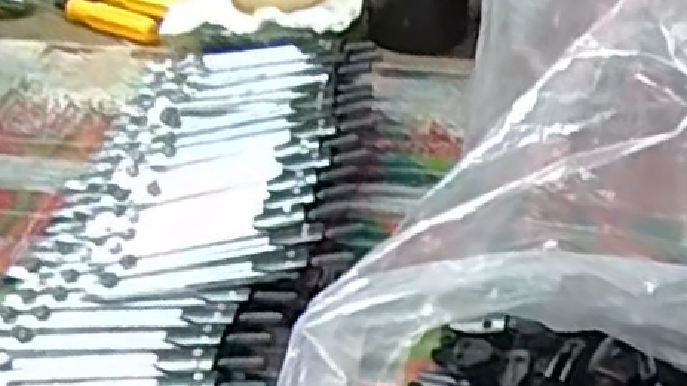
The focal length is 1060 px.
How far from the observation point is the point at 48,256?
49.1cm

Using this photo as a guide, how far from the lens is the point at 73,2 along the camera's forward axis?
69.8cm

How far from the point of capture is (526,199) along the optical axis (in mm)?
357

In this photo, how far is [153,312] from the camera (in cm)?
43.4

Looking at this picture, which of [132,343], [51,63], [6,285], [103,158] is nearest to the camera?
[132,343]

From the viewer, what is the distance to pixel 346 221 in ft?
1.50

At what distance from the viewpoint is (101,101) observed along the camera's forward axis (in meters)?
0.62

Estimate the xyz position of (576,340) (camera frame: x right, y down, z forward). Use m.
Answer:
(0.093, 0.059, 0.417)

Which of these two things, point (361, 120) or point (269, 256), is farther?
point (361, 120)

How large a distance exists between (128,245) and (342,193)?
3.73 inches

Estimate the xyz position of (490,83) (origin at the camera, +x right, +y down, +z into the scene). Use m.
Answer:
(0.061, -0.045, 0.436)

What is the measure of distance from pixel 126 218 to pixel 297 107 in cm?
10.1

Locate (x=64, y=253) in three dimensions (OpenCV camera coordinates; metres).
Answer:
(-0.124, 0.027, 0.487)

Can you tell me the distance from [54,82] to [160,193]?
0.564ft

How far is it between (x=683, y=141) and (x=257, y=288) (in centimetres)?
17.9

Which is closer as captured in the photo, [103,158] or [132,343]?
[132,343]

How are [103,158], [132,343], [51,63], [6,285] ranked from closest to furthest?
[132,343], [6,285], [103,158], [51,63]

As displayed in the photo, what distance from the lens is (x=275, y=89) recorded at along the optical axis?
562 millimetres

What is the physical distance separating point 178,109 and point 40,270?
0.13 m

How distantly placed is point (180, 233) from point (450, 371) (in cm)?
13.3

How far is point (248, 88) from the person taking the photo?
574 millimetres

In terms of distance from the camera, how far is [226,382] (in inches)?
15.71
